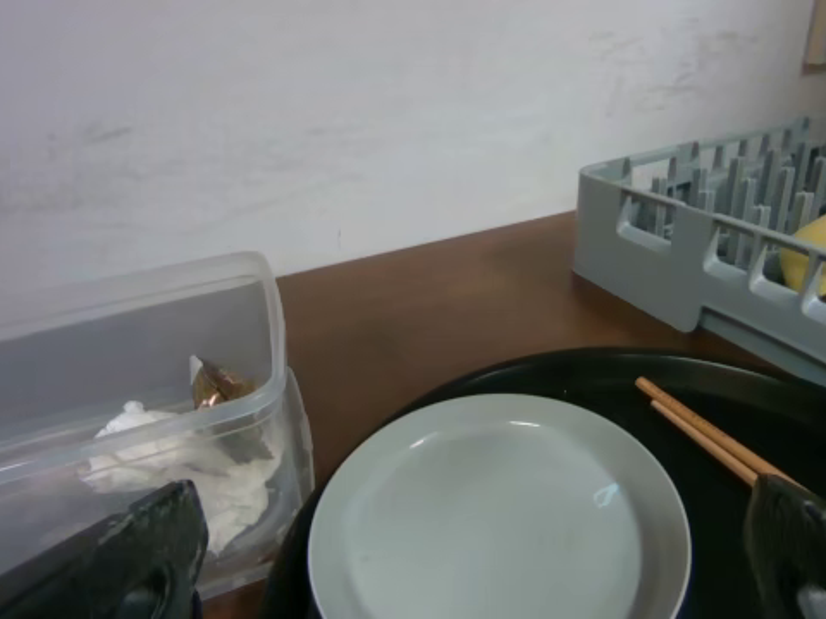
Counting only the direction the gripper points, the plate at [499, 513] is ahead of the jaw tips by 16 cm.
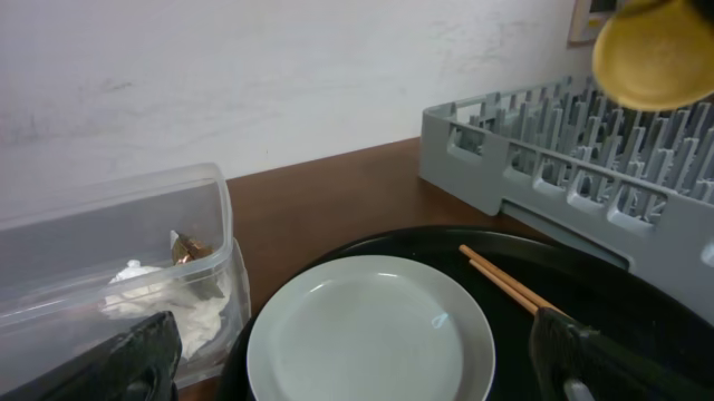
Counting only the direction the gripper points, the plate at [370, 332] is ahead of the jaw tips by 16 cm.
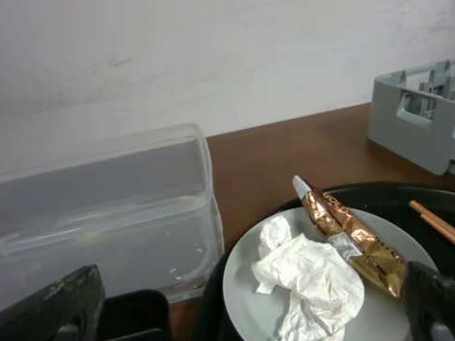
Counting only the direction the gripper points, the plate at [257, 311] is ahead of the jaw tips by 12 cm.
